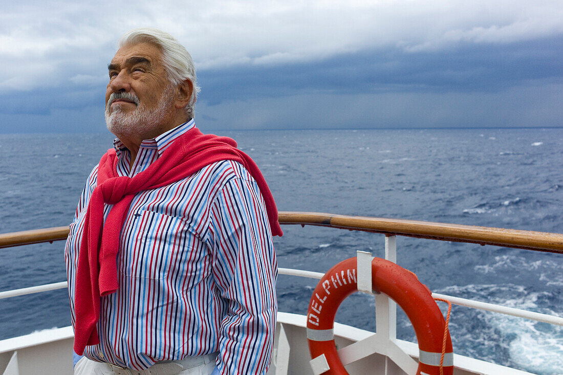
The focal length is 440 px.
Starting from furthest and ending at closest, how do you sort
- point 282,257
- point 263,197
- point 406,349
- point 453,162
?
point 453,162 → point 282,257 → point 406,349 → point 263,197

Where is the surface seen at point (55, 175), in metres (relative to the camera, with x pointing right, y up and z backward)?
(-15.07, 0.78, -29.44)

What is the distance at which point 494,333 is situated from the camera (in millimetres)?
6891

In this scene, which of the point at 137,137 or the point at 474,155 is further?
the point at 474,155

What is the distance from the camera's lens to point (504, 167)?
32.1 m

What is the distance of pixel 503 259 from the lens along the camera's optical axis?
11.9m

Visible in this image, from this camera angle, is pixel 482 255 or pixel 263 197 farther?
pixel 482 255

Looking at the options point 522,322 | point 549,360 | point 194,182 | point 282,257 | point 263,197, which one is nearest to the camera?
point 194,182

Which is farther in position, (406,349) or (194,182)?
(406,349)

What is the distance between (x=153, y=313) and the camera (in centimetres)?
79

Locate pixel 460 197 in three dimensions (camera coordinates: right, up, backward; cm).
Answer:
(877, -48, -2162)

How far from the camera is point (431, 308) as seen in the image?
1.26 m

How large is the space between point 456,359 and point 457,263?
11.0 meters

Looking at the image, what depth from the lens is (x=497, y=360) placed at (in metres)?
6.14

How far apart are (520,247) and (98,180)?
3.53ft

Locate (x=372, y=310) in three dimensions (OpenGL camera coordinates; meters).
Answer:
(1.74, -2.34, -8.41)

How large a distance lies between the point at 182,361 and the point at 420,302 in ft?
2.40

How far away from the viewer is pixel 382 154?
151 ft

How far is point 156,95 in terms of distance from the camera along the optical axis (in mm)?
883

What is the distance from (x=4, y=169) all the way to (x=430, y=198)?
3204 centimetres

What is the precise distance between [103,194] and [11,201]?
2344 centimetres

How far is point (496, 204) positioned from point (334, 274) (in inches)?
781

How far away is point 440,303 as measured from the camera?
7.55 m
